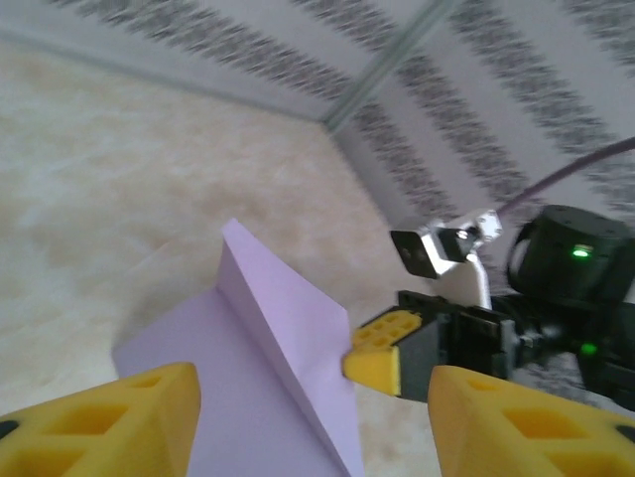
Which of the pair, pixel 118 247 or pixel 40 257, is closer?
pixel 40 257

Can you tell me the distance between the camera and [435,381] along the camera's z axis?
0.09 m

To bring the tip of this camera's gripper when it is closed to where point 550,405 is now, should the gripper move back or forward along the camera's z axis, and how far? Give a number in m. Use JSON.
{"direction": "back", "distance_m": 0.023}

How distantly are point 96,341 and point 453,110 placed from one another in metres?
0.72

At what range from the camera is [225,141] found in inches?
22.46

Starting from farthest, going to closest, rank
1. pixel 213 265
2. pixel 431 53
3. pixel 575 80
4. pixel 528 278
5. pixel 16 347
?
1. pixel 431 53
2. pixel 575 80
3. pixel 213 265
4. pixel 528 278
5. pixel 16 347

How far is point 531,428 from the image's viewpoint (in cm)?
7.2

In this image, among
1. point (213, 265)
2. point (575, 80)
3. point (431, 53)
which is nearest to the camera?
point (213, 265)

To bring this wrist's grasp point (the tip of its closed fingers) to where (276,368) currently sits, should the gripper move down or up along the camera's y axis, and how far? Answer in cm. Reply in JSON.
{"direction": "down", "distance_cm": 5.2}

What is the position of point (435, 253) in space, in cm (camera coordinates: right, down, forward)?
(8.6, 0.8, 27.1)

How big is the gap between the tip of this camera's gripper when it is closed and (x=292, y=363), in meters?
0.17

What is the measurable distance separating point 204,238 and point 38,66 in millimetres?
255

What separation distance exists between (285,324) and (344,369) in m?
0.05

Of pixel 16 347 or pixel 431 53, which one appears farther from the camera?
pixel 431 53

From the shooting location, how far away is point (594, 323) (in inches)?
11.25

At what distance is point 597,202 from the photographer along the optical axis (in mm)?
629

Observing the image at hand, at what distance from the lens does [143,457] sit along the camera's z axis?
66 millimetres

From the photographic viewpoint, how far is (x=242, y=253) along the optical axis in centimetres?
25.6

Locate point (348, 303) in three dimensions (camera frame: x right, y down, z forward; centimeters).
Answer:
(5.2, 8.5, 54.1)

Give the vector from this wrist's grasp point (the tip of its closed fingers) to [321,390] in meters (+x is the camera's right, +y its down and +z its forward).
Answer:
(0.006, 0.063, 0.163)

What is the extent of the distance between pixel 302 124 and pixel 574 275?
23.90 inches

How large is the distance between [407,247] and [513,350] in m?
0.10

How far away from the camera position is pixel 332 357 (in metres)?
0.26

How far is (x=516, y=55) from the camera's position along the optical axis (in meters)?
0.69

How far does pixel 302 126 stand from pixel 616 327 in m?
0.63

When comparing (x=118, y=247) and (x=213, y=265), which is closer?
(x=118, y=247)

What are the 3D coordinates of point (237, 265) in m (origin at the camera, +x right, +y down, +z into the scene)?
(-0.048, 0.016, 0.254)
